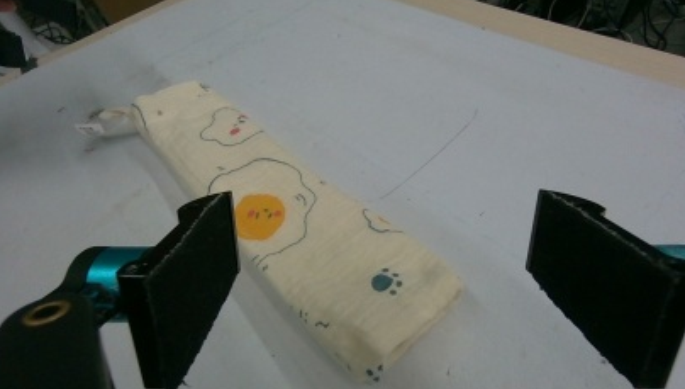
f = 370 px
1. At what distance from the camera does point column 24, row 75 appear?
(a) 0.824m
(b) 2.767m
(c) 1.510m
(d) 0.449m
d
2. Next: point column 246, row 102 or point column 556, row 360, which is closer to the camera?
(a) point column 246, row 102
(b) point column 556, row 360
b
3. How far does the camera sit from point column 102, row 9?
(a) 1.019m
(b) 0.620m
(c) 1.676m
c
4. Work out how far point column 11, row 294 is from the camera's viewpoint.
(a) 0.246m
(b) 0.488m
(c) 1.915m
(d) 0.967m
a
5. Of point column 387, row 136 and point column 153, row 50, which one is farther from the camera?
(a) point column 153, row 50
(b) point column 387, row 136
a
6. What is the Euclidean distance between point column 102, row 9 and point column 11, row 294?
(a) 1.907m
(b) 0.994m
a
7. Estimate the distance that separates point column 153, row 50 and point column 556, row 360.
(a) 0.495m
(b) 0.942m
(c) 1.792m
a
